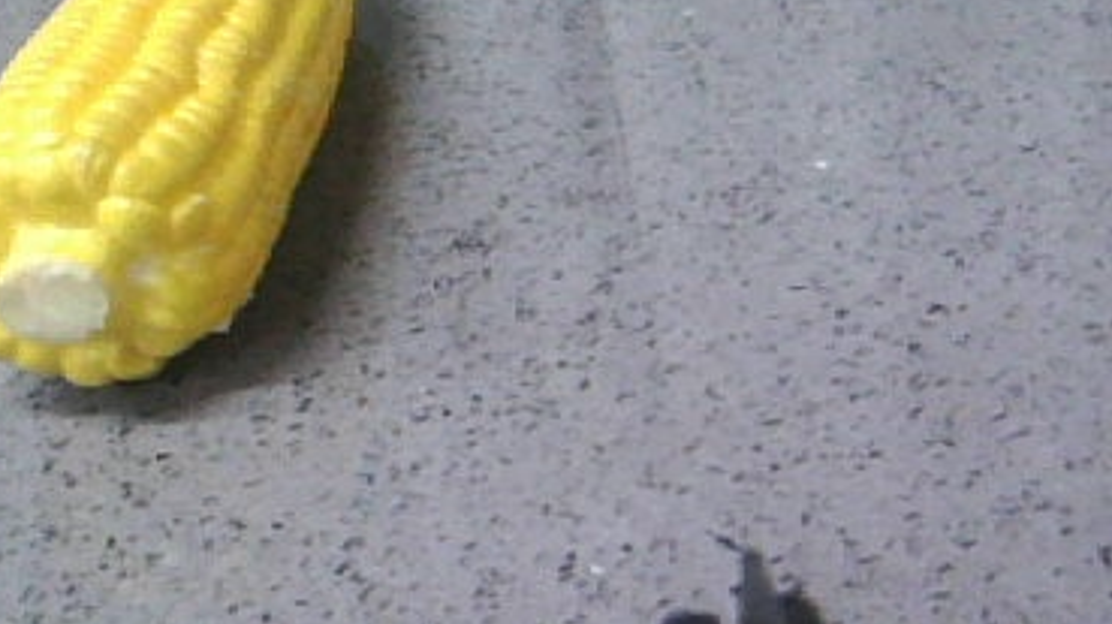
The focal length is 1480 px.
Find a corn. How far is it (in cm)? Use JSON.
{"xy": [103, 200], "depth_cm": 21.5}
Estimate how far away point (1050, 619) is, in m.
0.18
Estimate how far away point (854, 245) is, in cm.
25.6
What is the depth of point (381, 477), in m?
0.22
